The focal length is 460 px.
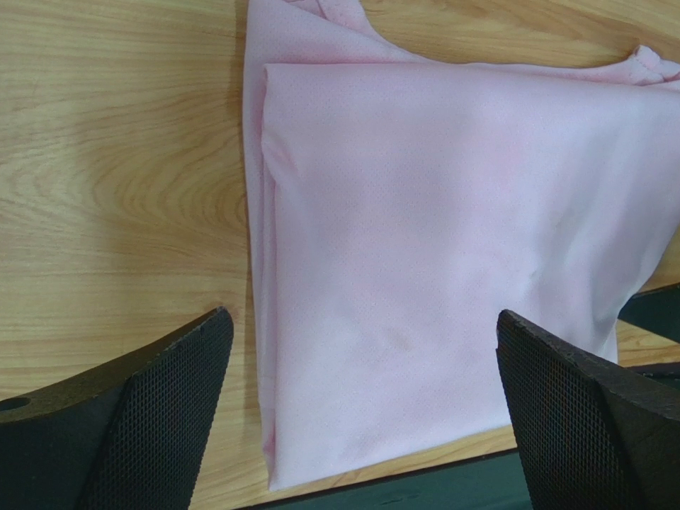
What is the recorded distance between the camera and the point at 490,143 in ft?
0.68

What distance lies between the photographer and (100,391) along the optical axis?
0.271ft

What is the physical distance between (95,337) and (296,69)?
0.444 ft

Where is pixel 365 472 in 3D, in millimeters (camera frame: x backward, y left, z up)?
(-271, -16, -130)

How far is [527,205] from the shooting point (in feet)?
0.74

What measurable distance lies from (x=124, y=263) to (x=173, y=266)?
0.72 inches

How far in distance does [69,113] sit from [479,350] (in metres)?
0.21

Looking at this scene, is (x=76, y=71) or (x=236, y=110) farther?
(x=236, y=110)

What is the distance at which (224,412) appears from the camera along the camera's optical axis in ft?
0.74

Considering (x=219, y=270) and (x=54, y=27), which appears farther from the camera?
(x=219, y=270)

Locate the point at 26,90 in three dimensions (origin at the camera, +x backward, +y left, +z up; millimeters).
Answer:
(-159, 105, 55)

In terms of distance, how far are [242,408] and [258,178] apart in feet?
0.37

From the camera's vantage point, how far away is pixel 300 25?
18.0 centimetres

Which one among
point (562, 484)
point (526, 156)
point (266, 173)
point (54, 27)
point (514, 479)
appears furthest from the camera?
point (514, 479)

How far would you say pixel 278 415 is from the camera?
0.21 metres

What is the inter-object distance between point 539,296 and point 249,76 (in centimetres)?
18.6

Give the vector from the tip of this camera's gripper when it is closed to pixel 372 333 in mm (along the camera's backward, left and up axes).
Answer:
(-73, -8, -18)

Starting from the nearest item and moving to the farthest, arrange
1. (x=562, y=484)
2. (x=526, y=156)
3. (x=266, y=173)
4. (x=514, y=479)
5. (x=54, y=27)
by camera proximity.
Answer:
1. (x=562, y=484)
2. (x=54, y=27)
3. (x=266, y=173)
4. (x=526, y=156)
5. (x=514, y=479)

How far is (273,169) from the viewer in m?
0.19

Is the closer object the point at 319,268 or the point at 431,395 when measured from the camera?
the point at 319,268

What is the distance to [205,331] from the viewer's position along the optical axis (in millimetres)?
126

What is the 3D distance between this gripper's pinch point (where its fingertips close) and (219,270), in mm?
81

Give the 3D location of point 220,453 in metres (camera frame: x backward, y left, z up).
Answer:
(-0.232, 0.059, -0.100)

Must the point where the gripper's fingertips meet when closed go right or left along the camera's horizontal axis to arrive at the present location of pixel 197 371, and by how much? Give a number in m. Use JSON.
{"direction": "left", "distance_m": 0.044}

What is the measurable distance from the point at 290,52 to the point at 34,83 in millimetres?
89

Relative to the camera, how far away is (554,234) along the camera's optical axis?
0.24 metres

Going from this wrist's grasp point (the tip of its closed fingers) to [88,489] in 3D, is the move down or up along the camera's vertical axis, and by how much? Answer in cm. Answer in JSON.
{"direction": "down", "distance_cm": 1.7}
